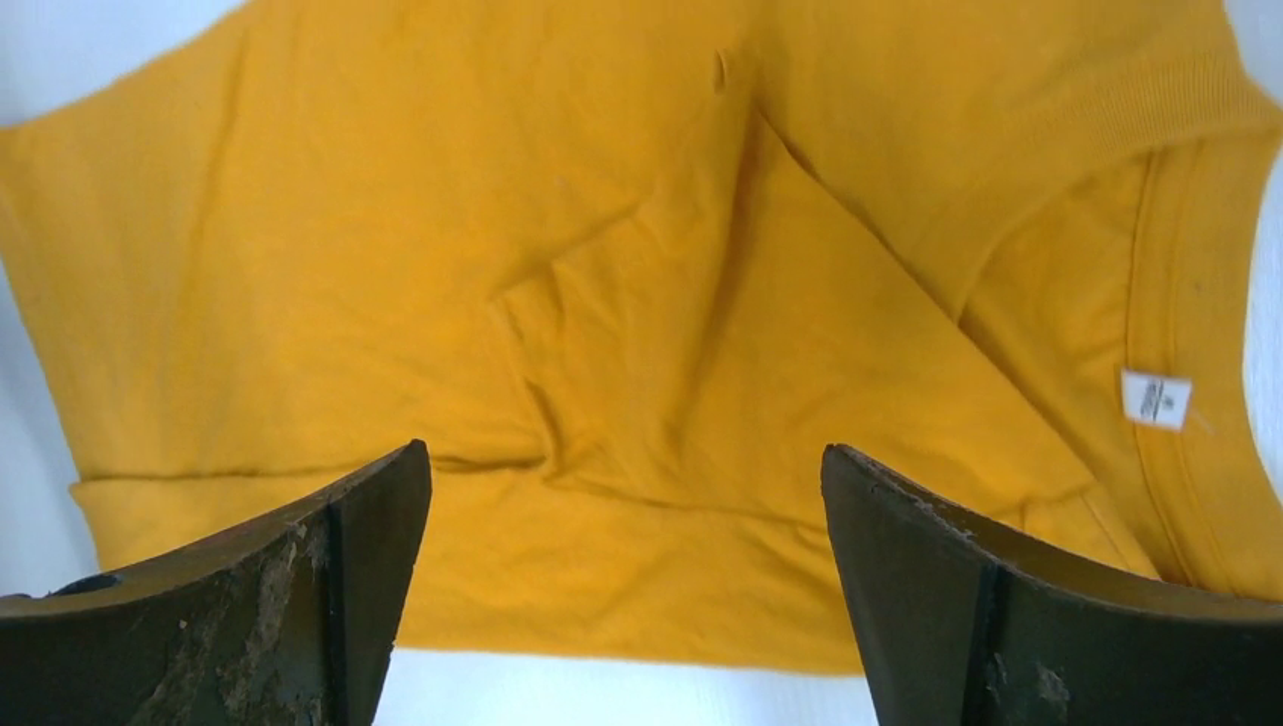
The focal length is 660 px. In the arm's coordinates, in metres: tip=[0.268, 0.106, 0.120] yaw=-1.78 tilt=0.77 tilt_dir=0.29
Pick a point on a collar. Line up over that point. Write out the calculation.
Collar: at (1196, 303)
Spot straight below the gripper: (748, 370)
Offset right in the picture ≈ 0.130 m
Offset up in the picture ≈ 0.032 m
Picture right, in the arm's axes = (cos(yaw), sin(yaw)) = (cos(-1.78), sin(-1.78)) = (-0.208, -0.978)
Picture up, in the arm's axes = (-sin(yaw), cos(yaw)) = (0.978, -0.208)
Move = offset right × picture right + offset up × picture up = 0.130 × (-0.208, -0.978) + 0.032 × (0.978, -0.208) = (0.004, -0.134) m
Target = tip + move = (0.268, 0.106) + (0.004, -0.134) = (0.272, -0.028) m
Distance to move = √(0.004² + (-0.134)²) = 0.134 m
Lined up already (within 0.02 m)? 0.134 ≥ 0.02, so no
